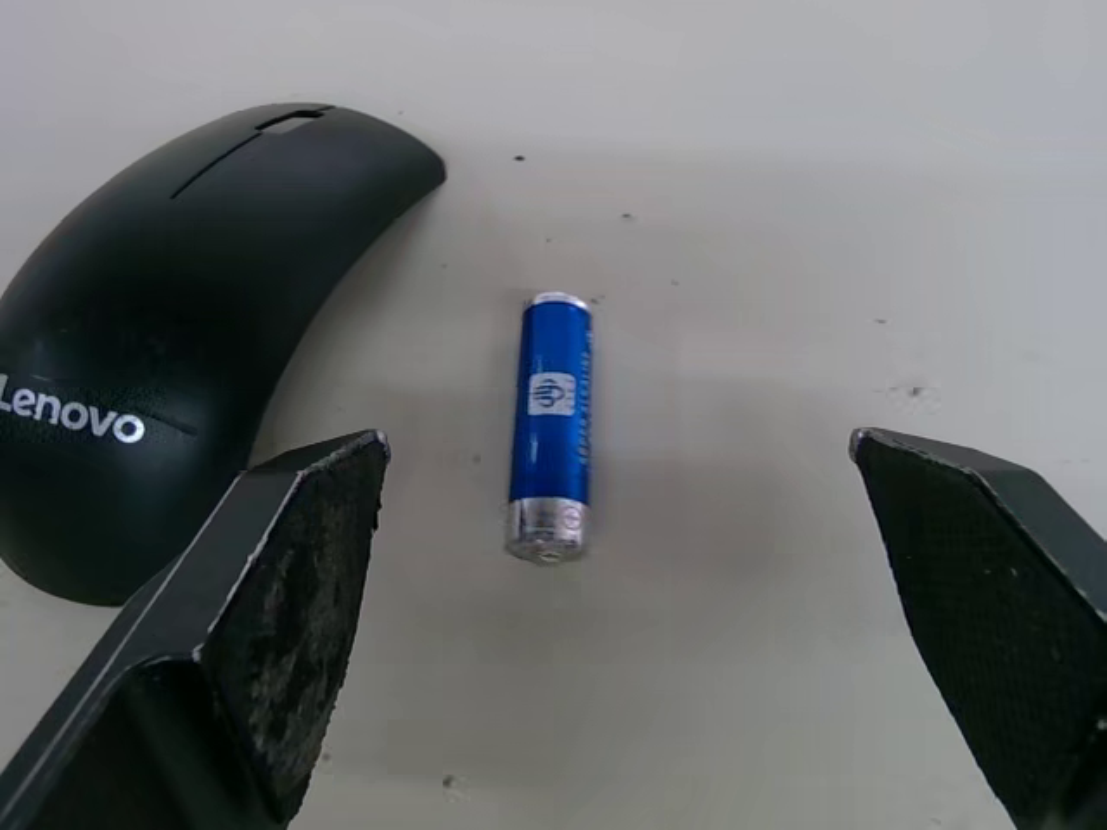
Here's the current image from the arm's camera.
Query: what is distance of the battery at 554,426 to the camera
Result: 12.1 cm
Query: How much jaw opening does the battery at 554,426 require?
Result: 1.4 cm
Query: Range to the mouse cover at 165,329?
Result: 11.1 cm
